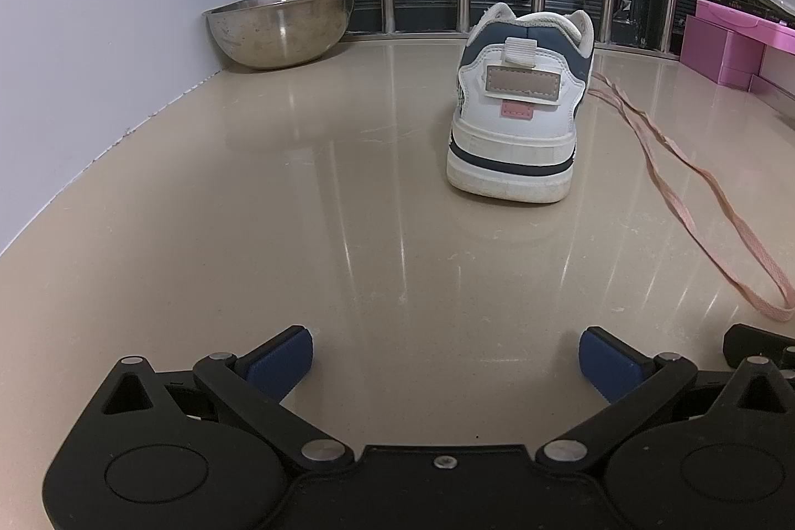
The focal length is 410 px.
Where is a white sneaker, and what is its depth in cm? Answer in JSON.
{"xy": [525, 71], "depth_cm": 18.6}
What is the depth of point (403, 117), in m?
0.35
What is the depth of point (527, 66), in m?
0.18
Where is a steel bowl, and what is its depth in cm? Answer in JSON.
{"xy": [283, 29], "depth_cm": 46.7}
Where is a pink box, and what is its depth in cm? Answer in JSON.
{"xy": [718, 53], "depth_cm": 52.2}
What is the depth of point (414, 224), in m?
0.22
